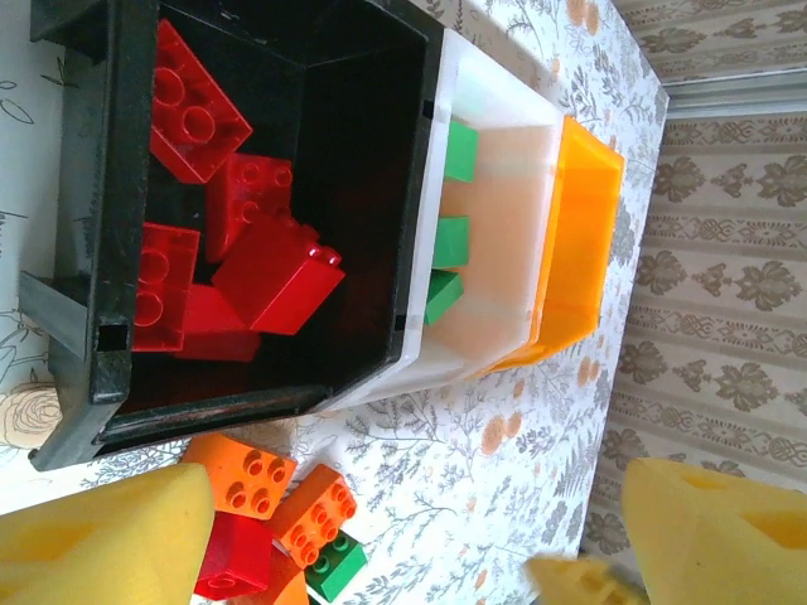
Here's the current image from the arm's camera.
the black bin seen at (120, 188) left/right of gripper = left
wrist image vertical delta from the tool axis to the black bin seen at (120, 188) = up by 1.8 inches
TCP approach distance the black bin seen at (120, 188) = 2.0 inches
